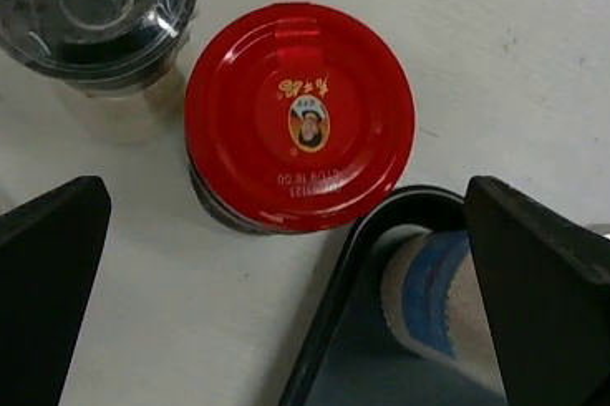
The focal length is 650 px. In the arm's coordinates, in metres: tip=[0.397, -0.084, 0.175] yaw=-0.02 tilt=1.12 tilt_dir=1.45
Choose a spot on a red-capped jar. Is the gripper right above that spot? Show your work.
Red-capped jar: pixel (300, 111)
Where the gripper would land: (266, 204)
Error right in the picture: about 0.008 m
Error up in the picture: about 0.026 m
Picture right, in the arm's axes = (cos(yaw), sin(yaw)) = (cos(-0.02), sin(-0.02)) = (1.000, -0.020)
Picture up, in the arm's axes = (-sin(yaw), cos(yaw)) = (0.020, 1.000)
Move = error right * picture right + error up * picture up = 0.008 * (1.000, -0.020) + 0.026 * (0.020, 1.000) = (0.009, 0.026) m
Goal = tip + move = (0.397, -0.084) + (0.009, 0.026) = (0.406, -0.058) m
Distance to move = sqrt(0.009^2 + 0.026^2) = 0.028 m
Lined up (within 0.02 m)? 0.028 >= 0.02, so no
